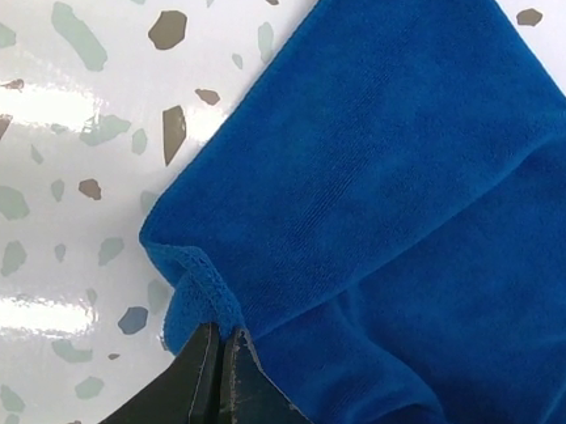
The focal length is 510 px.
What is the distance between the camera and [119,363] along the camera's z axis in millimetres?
241

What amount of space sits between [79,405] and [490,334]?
21.5cm

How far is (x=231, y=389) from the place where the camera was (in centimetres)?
9.3

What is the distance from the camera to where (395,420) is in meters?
0.25

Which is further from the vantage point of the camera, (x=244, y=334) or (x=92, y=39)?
(x=92, y=39)

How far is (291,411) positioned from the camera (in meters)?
0.08

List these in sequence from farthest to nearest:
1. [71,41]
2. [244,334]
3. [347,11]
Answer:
[347,11]
[71,41]
[244,334]

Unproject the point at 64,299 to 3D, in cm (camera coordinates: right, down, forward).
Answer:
(-10.3, 4.1, 23.2)

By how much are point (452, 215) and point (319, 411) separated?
0.12 metres

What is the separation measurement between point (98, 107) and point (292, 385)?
15.7 centimetres

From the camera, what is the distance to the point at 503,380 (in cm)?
27.3

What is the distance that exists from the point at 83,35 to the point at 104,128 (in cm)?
4.0

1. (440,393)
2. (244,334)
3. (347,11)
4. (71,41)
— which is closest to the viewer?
(244,334)

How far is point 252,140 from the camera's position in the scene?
24.0cm

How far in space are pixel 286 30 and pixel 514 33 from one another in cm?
11.1

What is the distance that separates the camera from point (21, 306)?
0.23 meters

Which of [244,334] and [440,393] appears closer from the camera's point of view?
[244,334]

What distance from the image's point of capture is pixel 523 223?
27.3 cm

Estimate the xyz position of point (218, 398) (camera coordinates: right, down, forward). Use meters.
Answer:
(-0.012, 0.034, 0.090)

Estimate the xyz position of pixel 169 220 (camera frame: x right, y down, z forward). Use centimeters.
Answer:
(-5.2, 0.4, 23.4)

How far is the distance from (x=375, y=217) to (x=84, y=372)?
16.0 cm

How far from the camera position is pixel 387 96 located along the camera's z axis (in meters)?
0.25

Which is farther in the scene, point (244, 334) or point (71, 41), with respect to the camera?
point (71, 41)
